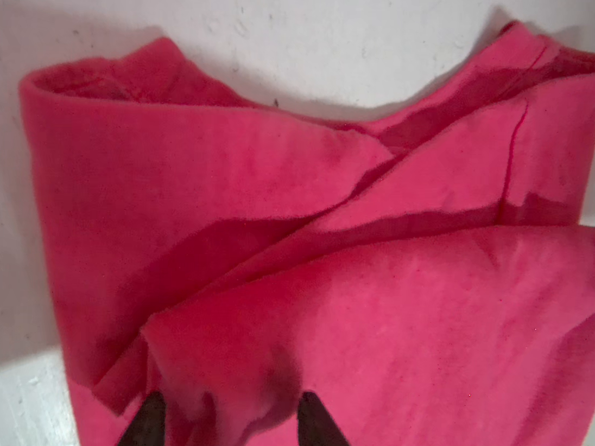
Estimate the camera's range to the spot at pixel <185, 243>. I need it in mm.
102 millimeters, roughly.

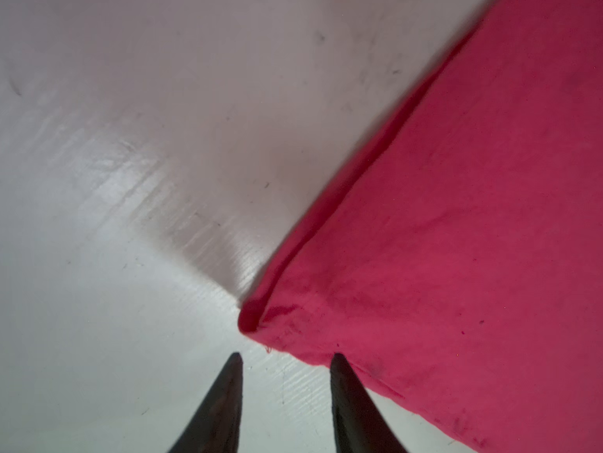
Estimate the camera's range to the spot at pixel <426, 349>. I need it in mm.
152 millimeters, roughly.

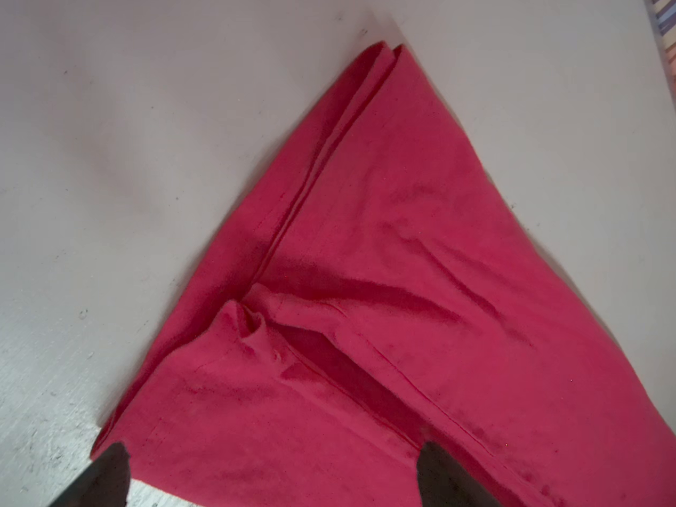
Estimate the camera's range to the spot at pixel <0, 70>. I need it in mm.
110 millimeters, roughly.

